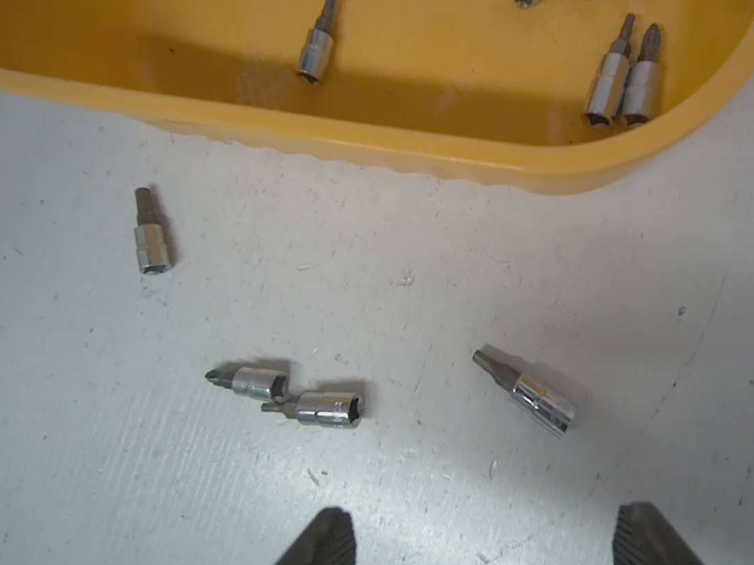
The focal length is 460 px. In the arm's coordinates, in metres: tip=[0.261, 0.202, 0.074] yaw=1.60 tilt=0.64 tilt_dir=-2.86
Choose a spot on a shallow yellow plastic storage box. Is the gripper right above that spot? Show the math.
Shallow yellow plastic storage box: at (153, 18)
Where the gripper would land: (490, 442)
Error right in the image ~ -0.142 m
Error up in the image ~ 0.158 m
Image right, in the arm's axes = (cos(yaw), sin(yaw)) = (cos(1.60), sin(1.60)) = (-0.029, 1.000)
Image up, in the arm's axes = (-sin(yaw), cos(yaw)) = (-1.000, -0.029)
Move = error right * image right + error up * image up = -0.142 * (-0.029, 1.000) + 0.158 * (-1.000, -0.029) = (-0.154, -0.147) m
Target = tip + move = (0.261, 0.202) + (-0.154, -0.147) = (0.107, 0.055) m
Distance to move = sqrt((-0.154)**2 + (-0.147)**2) = 0.213 m
Lined up (within 0.02 m)? 0.213 >= 0.02, so no
